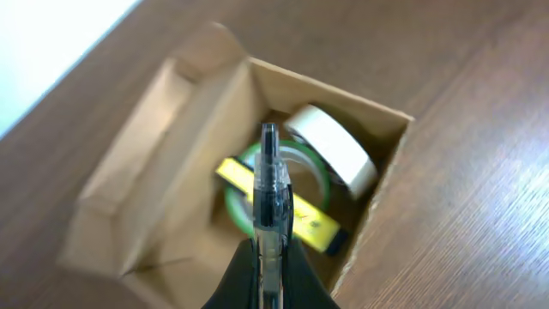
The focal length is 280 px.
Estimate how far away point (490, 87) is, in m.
0.286
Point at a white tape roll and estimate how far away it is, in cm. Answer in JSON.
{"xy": [313, 128], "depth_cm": 21.7}
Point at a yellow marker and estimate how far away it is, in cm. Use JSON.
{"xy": [319, 231], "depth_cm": 22.1}
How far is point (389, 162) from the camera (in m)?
0.208
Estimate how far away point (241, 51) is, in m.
0.357
